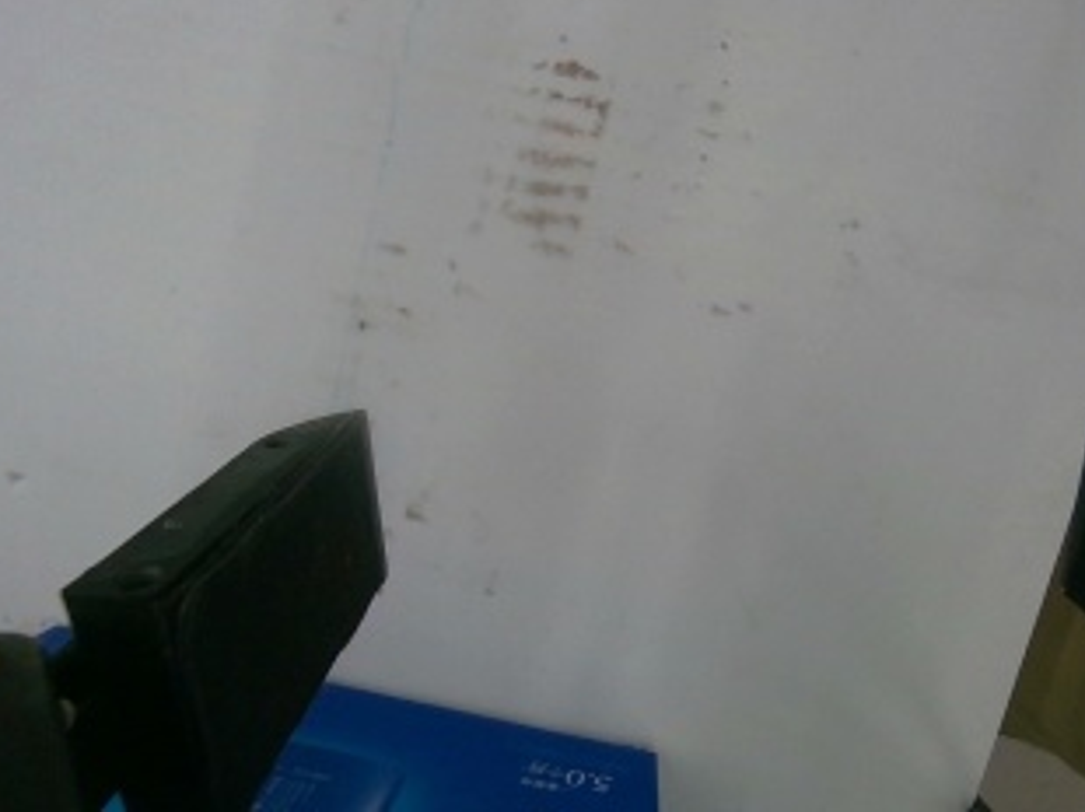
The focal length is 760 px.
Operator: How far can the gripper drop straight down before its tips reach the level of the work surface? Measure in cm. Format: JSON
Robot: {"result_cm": 19}
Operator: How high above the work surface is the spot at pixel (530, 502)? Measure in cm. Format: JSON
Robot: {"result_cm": 0}
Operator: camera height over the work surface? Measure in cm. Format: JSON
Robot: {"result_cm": 30}
